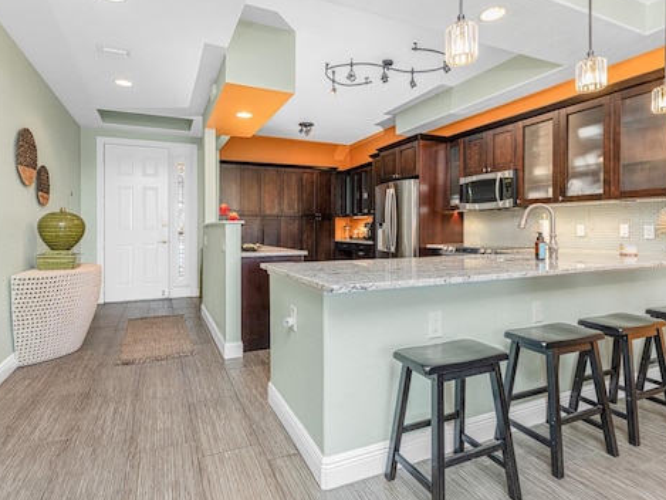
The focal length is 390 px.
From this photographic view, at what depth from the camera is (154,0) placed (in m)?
2.35

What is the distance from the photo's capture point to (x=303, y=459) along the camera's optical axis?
191 cm

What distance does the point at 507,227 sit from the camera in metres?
4.67

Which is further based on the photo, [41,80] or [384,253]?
[384,253]

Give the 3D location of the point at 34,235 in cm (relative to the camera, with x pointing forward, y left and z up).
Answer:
(344, 268, 14)

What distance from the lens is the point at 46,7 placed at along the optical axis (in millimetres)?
2400

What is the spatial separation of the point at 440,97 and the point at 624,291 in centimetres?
324

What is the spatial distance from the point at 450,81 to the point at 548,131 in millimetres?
1301

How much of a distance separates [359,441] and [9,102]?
3.36 meters

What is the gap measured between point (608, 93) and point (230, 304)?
12.0 feet

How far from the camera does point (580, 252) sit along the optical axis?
3.63 metres

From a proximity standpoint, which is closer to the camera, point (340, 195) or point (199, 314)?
point (199, 314)

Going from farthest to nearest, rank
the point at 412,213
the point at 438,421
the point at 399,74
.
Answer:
the point at 412,213
the point at 399,74
the point at 438,421

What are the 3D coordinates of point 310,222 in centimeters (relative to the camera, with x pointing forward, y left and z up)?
(732, 43, 52)

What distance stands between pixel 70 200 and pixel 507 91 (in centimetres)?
526

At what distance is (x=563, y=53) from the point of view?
3.22m

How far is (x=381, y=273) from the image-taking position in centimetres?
185

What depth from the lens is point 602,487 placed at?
1760mm

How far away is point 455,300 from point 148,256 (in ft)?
16.8

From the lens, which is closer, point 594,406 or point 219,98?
point 594,406

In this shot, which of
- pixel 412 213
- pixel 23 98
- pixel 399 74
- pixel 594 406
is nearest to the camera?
pixel 594 406

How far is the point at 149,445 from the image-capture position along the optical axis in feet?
6.61

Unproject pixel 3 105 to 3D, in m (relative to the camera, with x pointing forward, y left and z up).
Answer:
(2.73, 2.38, 1.04)
